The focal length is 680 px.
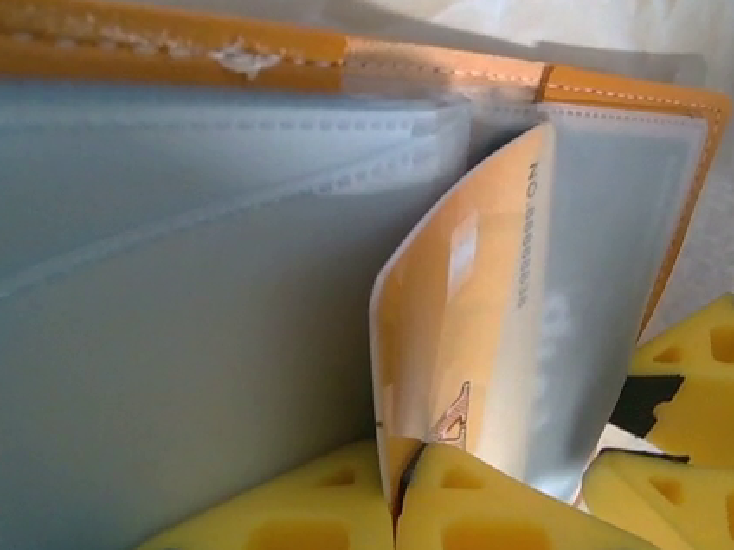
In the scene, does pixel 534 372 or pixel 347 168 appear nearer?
pixel 347 168

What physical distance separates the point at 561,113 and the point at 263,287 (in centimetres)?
5.8

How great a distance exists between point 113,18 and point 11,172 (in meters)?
0.02

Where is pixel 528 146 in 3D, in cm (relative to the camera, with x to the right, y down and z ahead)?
(2.3, -1.8, 9.5)

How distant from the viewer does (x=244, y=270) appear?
0.217 ft

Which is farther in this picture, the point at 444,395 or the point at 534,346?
the point at 534,346

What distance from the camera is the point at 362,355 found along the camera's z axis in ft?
0.28

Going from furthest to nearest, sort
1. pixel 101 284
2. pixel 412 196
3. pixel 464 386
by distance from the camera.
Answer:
pixel 464 386, pixel 412 196, pixel 101 284

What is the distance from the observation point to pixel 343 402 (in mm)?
85

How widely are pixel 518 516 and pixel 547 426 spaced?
6.6 centimetres

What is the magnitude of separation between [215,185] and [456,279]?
0.04 metres

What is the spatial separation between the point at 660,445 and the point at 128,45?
0.15 metres

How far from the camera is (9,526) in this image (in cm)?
5.9

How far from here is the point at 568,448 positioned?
0.14 metres

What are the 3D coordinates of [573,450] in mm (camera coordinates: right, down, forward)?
(44, 37, 145)

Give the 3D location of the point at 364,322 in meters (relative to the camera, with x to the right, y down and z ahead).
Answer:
(0.000, 0.006, 0.082)

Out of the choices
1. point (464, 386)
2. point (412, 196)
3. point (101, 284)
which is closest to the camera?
point (101, 284)

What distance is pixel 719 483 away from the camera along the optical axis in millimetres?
122

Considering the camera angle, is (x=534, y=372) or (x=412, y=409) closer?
(x=412, y=409)

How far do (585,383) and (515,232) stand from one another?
5.2 centimetres

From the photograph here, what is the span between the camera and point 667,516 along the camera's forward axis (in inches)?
4.74

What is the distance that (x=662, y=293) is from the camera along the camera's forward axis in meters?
0.15

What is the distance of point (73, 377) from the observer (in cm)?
5.8
